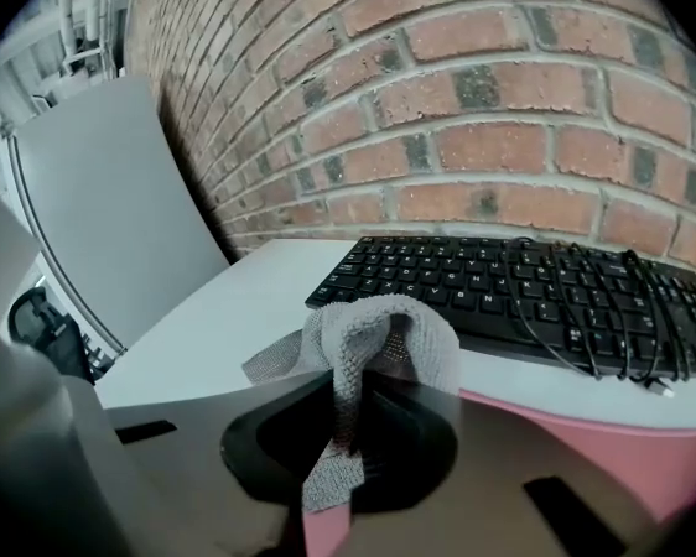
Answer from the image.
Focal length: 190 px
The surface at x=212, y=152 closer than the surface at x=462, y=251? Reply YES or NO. NO
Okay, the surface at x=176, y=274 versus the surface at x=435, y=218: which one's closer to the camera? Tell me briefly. Pretty sure it's the surface at x=435, y=218.
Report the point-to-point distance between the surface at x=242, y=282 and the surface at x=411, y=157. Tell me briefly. Close to 12.4 inches.
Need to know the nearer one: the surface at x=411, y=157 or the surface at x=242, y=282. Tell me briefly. The surface at x=411, y=157 is nearer.
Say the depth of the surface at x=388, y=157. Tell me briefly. It's roughly 7.8 inches from the lens.
